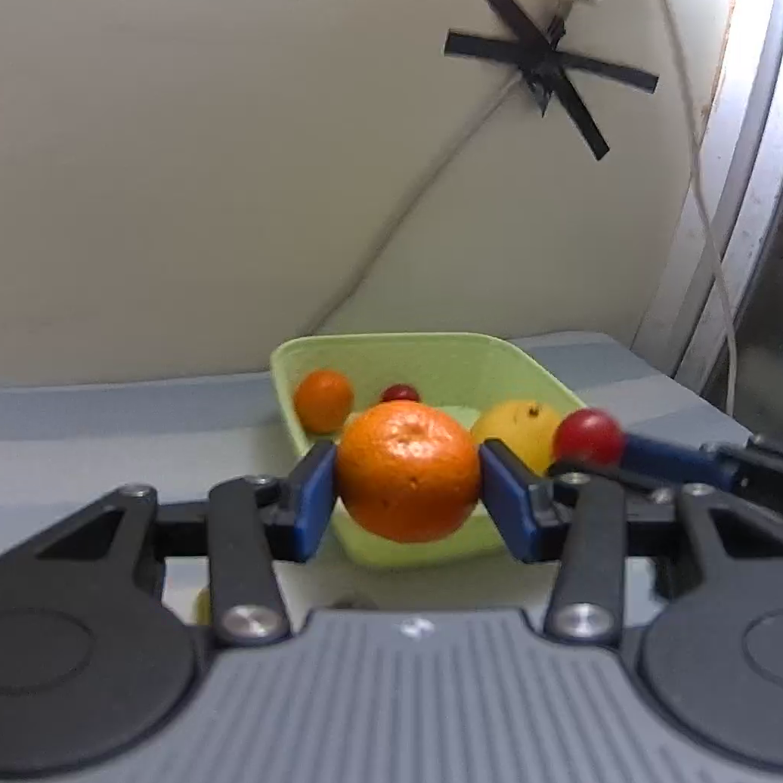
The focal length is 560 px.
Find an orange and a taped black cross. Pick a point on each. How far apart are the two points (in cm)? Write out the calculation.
Orange: at (404, 459), depth ≈ 13.3 cm
Taped black cross: at (535, 53), depth ≈ 37.8 cm
Offset in the image plane ≈ 25.0 cm
Depth offset = 37.8 − 13.3 = 24.5 cm
Total distance = √(offset in the image plane² + depth offset²) = √(25.0² + 24.5²) = 35.0 cm
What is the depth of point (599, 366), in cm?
49.6
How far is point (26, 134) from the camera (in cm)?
25.4
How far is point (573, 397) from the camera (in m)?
0.328
